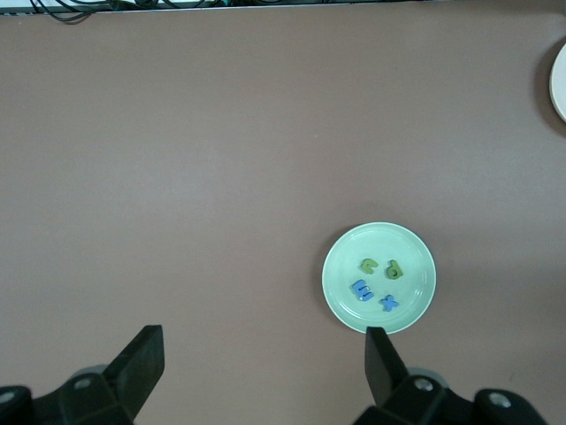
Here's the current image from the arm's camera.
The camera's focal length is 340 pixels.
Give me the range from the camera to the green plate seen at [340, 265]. 62.0 centimeters from the camera.
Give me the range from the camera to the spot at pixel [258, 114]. 62.1 centimeters from the camera.
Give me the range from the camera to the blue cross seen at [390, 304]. 61.5 centimeters from the camera.
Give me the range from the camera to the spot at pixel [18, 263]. 63.6 centimeters from the camera.
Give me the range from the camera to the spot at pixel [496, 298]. 62.3 centimeters from the camera.
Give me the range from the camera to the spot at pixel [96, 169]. 62.8 centimeters from the camera.
